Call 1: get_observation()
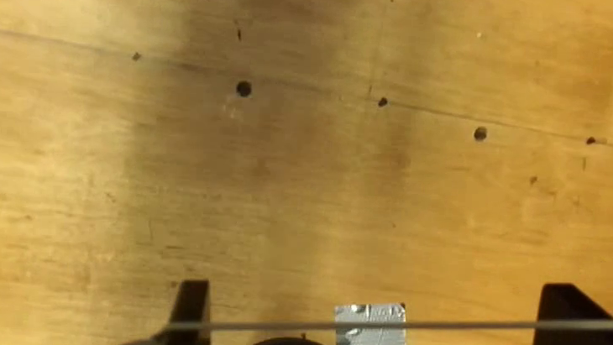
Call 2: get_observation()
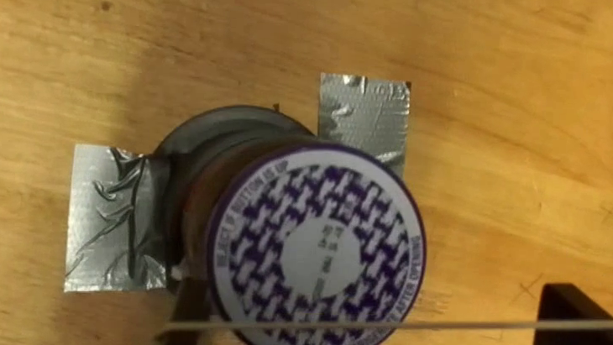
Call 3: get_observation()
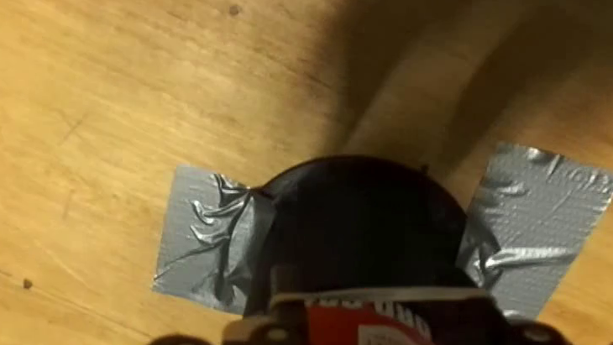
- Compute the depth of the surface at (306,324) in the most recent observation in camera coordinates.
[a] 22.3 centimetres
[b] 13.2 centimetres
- b
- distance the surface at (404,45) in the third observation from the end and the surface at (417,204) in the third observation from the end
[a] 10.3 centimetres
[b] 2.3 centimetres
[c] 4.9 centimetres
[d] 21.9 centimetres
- a
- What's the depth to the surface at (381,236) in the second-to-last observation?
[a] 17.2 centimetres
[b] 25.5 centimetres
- a
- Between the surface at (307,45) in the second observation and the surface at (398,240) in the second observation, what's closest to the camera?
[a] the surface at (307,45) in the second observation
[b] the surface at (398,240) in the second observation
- b
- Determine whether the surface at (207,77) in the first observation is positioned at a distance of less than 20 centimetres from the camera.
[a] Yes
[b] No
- b
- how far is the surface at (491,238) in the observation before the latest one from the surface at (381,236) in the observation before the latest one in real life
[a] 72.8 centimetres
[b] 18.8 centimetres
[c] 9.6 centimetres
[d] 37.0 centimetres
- b
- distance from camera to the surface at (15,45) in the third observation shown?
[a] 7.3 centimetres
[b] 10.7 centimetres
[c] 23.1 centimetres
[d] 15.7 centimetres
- c
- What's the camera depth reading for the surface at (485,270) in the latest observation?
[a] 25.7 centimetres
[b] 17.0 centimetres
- a
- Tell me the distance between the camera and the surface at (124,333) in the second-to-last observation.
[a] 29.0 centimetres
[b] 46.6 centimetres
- a
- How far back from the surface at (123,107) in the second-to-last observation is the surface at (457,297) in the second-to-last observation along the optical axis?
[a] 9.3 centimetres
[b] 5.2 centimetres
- b
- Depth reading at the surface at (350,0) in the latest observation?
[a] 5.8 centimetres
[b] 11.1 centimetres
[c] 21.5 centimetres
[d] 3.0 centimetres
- c
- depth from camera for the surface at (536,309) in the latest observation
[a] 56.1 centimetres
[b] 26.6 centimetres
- b
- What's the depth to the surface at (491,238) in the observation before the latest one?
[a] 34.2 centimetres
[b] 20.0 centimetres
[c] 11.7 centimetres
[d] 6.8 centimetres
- a
